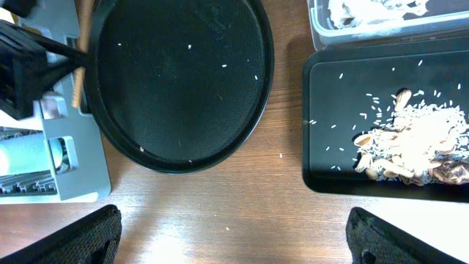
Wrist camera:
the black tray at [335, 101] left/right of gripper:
right
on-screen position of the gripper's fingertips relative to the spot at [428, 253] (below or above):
above
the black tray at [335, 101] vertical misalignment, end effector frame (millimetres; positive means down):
31
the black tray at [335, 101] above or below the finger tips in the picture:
above
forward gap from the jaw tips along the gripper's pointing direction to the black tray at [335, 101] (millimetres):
256
